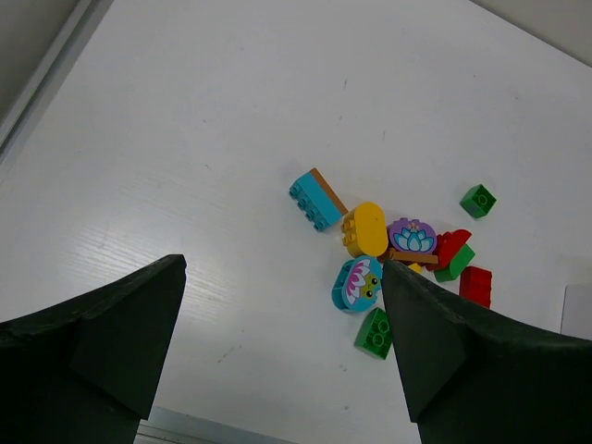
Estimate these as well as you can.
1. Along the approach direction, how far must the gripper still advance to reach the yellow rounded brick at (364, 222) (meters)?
0.179 m.
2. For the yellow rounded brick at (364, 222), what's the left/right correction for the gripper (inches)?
Right by 3.2 in.
